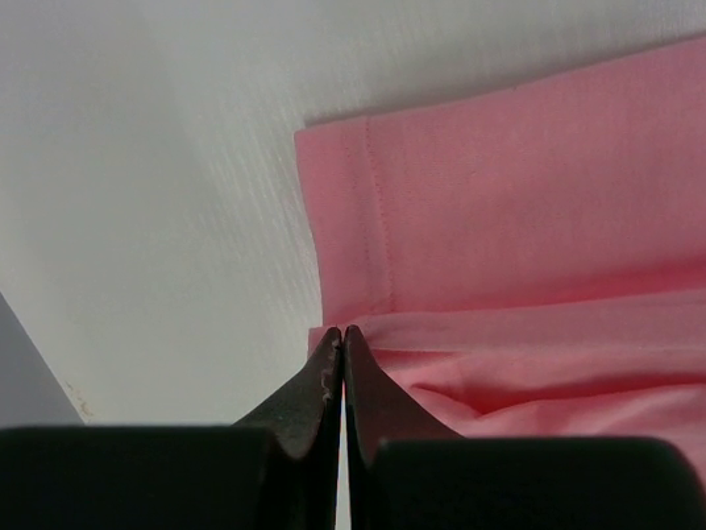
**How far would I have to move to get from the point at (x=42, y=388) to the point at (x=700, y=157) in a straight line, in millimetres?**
285 millimetres

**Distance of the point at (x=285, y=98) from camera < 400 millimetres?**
yes

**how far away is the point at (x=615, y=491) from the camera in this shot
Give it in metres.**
0.032 metres

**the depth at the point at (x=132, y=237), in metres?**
0.196 metres

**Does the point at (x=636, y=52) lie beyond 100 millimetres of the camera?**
yes

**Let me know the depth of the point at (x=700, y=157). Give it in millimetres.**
139 millimetres

